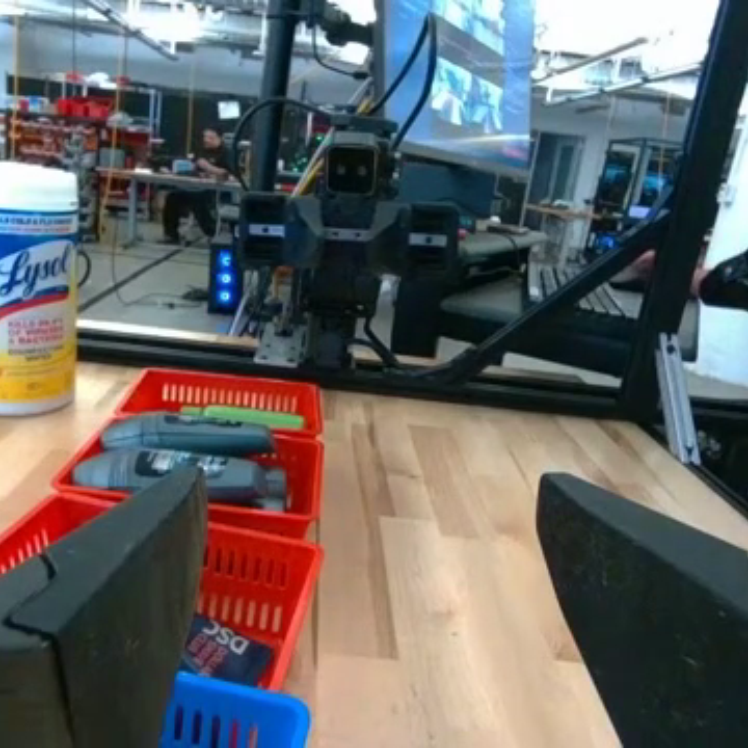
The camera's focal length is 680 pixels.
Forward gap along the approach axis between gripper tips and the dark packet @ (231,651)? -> about 17.2cm
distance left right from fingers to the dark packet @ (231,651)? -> left 5.1cm
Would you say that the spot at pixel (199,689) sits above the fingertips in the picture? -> no
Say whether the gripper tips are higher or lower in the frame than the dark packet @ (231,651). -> higher
